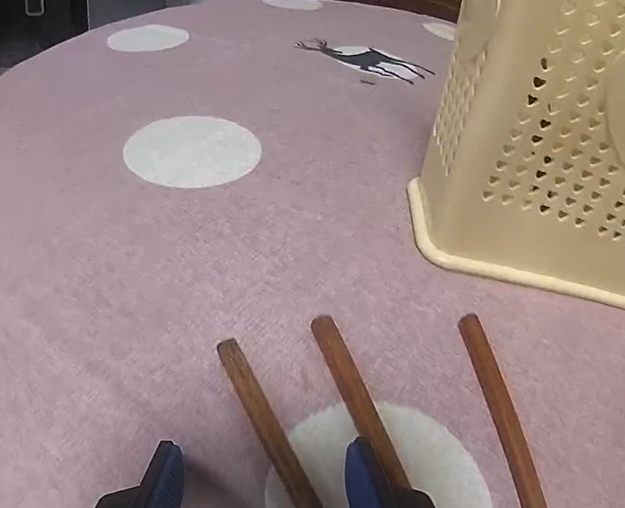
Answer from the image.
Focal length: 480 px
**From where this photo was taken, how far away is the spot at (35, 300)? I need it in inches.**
5.9 inches

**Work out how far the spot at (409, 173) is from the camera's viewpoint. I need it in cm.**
24.3 centimetres

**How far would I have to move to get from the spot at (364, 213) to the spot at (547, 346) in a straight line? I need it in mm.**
97 millimetres

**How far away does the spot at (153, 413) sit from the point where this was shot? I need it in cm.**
12.8 centimetres

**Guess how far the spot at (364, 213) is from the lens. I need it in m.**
0.211 metres

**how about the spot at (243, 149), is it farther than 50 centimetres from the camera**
No

